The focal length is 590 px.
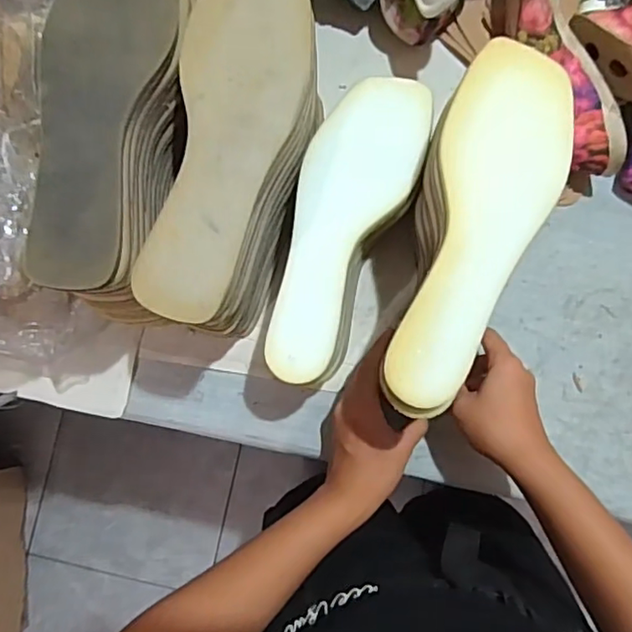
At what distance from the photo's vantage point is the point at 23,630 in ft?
4.161

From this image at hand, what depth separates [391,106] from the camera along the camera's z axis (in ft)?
1.477

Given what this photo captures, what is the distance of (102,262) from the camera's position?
370 mm

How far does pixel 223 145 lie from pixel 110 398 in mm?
272

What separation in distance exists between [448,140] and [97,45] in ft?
0.781

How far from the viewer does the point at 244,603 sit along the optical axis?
391mm

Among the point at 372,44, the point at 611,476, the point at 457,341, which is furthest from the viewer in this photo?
the point at 372,44

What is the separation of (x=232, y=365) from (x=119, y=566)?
3.164 feet

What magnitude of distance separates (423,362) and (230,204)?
0.157 m

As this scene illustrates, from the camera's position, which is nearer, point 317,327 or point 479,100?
point 479,100

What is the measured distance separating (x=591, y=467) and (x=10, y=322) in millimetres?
522

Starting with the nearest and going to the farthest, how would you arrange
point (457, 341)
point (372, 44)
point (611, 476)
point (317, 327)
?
1. point (457, 341)
2. point (317, 327)
3. point (611, 476)
4. point (372, 44)

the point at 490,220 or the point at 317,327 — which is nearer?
the point at 490,220

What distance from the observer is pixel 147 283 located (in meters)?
0.375

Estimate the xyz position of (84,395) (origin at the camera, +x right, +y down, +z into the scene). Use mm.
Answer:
(-211, 73, 540)

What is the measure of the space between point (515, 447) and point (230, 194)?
0.853ft

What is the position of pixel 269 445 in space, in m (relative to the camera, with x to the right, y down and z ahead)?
(-0.041, 0.118, 0.527)

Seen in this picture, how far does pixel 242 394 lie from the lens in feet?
1.742

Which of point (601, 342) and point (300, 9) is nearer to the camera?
point (300, 9)

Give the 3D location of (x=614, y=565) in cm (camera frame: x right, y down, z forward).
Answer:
(18.7, 15.7, 35.8)

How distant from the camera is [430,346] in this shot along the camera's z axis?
364 mm

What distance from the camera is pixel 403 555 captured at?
43.8cm

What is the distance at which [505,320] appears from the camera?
53.3 cm
